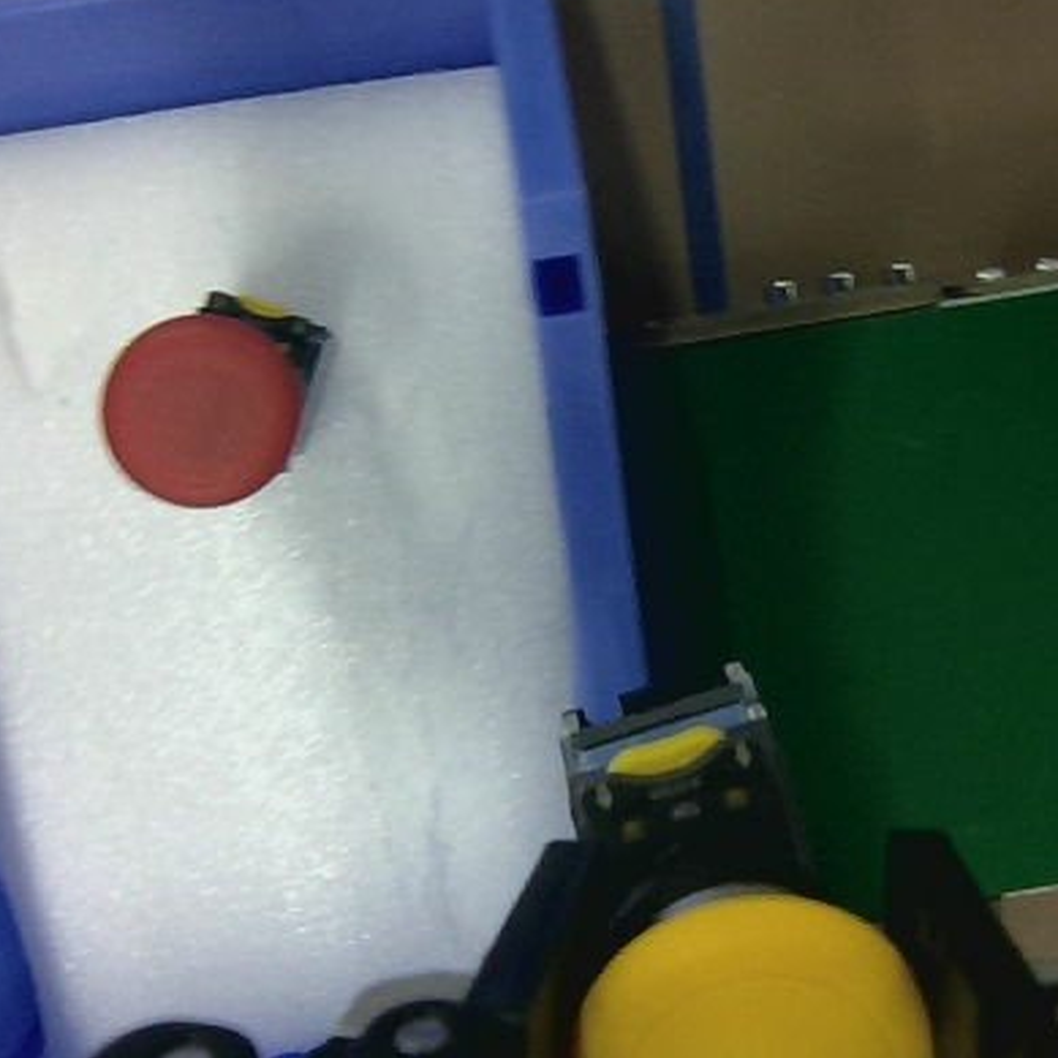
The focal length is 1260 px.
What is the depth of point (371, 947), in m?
0.346
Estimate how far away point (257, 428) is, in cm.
24.9
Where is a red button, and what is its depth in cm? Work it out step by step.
Position in the image: (202, 412)
Edges: (110, 372), (301, 426)
Span in pixels = √((301 - 110)² + (426 - 372)²) = 198 px
Physical span ≈ 3.8 cm
Depth = focal length · physical span / span in pixels = 1260 · 3.8 / 198 = 24.2 cm
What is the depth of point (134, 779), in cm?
33.4
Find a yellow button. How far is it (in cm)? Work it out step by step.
Position in the image: (754, 1026)
Edges: (588, 996), (920, 996)
Span in pixels = 920 - 588 = 332 px
Physical span ≈ 3.5 cm
Depth = focal length · physical span / span in pixels = 1260 · 3.5 / 332 = 13.3 cm
